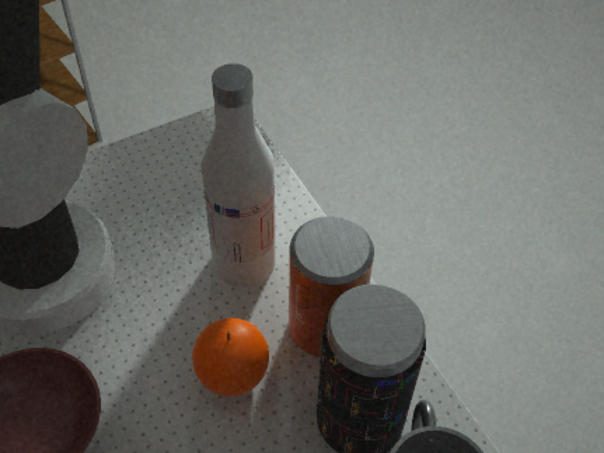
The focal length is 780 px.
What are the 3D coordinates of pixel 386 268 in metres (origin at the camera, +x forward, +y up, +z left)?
(1.757, -0.094, -0.189)

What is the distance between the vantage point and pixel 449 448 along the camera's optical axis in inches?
21.66

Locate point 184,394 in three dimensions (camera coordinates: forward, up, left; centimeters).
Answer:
(65.7, -14.1, 9.9)

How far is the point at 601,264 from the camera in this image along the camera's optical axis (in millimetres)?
1777

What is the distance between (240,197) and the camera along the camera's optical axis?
0.621m

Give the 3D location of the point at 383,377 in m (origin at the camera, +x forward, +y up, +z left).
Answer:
(0.520, -0.100, -0.054)

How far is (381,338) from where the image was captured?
0.519 m

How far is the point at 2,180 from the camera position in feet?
1.762

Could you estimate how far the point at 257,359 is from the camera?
2.051ft

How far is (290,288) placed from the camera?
0.633 metres

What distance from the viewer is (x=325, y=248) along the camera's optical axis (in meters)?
0.602

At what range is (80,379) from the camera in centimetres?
64.2
